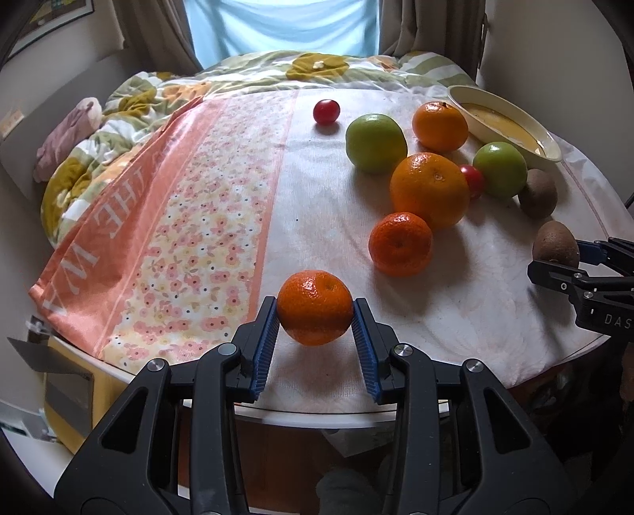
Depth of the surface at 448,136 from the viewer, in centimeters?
Approximately 19.4 centimeters.
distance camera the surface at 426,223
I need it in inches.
Approximately 5.7 inches.
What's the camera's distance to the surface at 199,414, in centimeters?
Approximately 4.6 centimeters.
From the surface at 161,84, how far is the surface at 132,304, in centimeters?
Approximately 130.6 centimeters.
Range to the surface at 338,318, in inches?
Approximately 4.0 inches.
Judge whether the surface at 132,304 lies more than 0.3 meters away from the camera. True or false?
False.
